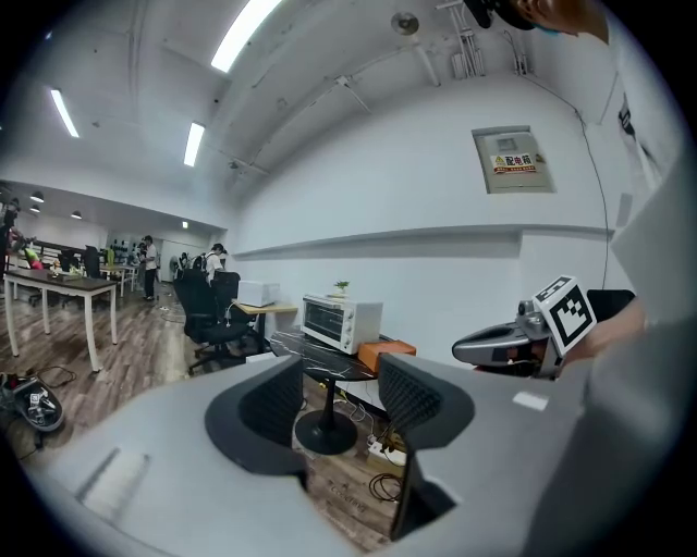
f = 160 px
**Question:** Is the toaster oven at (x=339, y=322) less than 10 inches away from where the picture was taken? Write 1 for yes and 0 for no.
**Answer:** 0

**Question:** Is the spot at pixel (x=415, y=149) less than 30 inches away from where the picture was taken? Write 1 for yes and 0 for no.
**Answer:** 0

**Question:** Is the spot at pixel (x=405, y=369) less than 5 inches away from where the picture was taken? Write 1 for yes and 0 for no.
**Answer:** 1

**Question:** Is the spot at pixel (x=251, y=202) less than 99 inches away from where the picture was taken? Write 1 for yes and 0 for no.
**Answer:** 0

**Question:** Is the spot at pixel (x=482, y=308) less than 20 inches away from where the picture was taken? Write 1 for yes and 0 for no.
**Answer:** 0

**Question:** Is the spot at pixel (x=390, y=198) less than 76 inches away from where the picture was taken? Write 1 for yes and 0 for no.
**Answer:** 1

